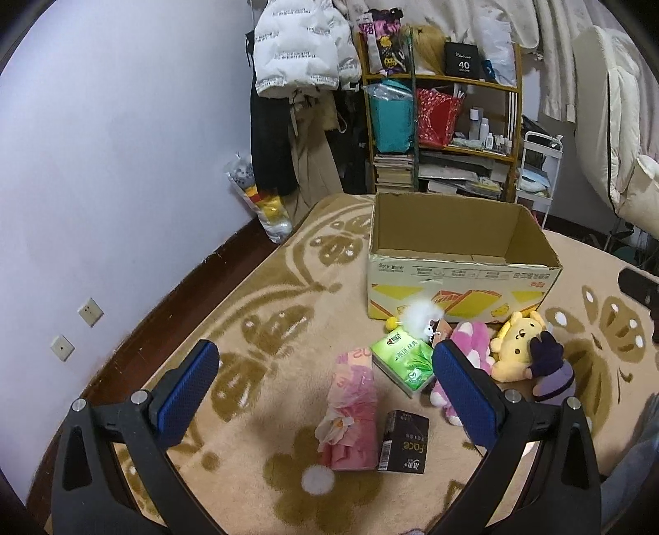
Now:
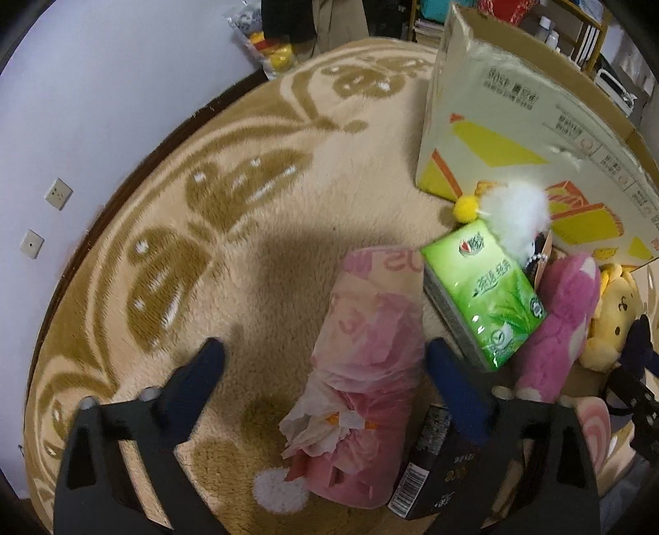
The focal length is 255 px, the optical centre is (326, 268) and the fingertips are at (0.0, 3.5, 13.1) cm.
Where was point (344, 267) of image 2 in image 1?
[337, 362]
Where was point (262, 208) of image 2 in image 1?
[293, 340]
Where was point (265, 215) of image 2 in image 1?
[295, 343]
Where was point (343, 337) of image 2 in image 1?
[339, 389]
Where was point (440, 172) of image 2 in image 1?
[377, 309]
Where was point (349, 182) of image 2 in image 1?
[335, 320]
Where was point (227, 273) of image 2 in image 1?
[280, 372]
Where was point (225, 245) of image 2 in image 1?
[276, 360]
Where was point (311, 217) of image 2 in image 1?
[318, 341]
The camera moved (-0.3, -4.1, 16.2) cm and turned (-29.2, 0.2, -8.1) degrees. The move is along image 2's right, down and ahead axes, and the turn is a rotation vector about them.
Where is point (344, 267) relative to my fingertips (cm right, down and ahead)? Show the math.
Match in image 1: (337, 362)
Lens distortion: too large to triangulate
Estimated depth ≈ 14.1 cm
Right of the camera = (x - centre x) × depth / focal length = (344 - 326) × 14.1 / 255 = 1.0 cm
Down from the camera = (y - centre y) × depth / focal length = (267 - 268) × 14.1 / 255 = -0.1 cm
Offset = (right, down, depth) - fingertips = (1.0, -0.1, 14.1) - (0.0, 3.5, 13.1) = (1.0, -3.6, 1.0) cm
Would closing now pinch that exact spot? no
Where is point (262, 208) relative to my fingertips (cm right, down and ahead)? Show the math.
Match in image 1: (293, 340)
Lens distortion: small
With the camera's turn undone = (293, 340) rotated by (29.2, -0.2, 8.1) degrees = (292, 202)
Disparity in x = 292 - 262 = 30 px
Pixels from centre = 292 - 326 = -34 px
Depth = (focal length × move right - pixels from centre × move ahead) / disparity = (255 × (-0.3) - (-34) × 16.2) / 30 = (-76.5 - (-550.8)) / 30 = 474.3 / 30 = 15.8 cm
Right of the camera ≈ -4.1 cm
Down from the camera ≈ -3.9 cm
Offset = (right, down, depth) - fingertips = (-4.1, -3.9, 15.8) - (0.0, 3.5, 13.1) = (-4.1, -7.4, 2.7) cm
Would closing now pinch that exact spot? no
